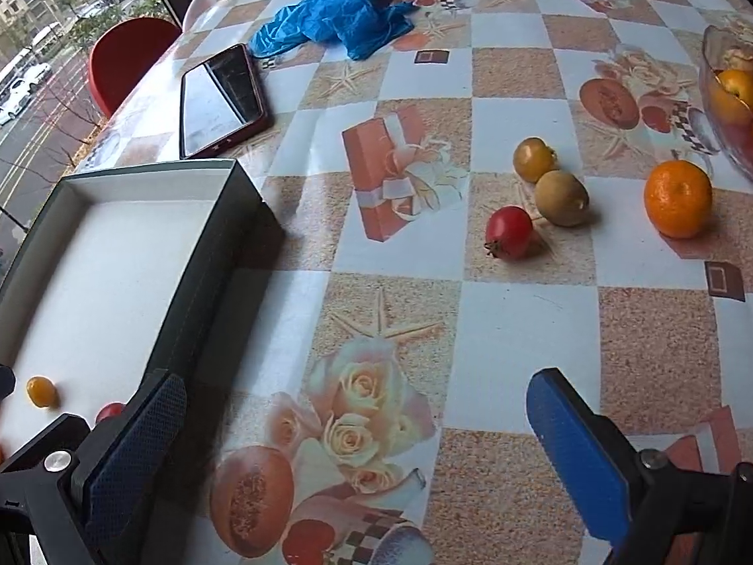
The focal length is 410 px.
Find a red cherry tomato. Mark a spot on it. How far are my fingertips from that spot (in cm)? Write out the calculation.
Where the fingertips would meet: at (357, 369), depth ≈ 12.9 cm
Red cherry tomato: at (509, 230), depth ≈ 16.6 cm
Ahead = object depth - fingertip depth = 16.6 - 12.9 = 3.7 cm
Right of the fingertips ≈ 6.5 cm
Down from the fingertips ≈ -4.8 cm
Distance = √(ahead² + right² + down²) = √(3.7² + 6.5² + (-4.8)²) = 8.9 cm
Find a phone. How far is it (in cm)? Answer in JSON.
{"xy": [223, 102], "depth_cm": 31.0}
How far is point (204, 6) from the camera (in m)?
1.09
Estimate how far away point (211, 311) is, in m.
0.20
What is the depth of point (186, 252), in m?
0.24
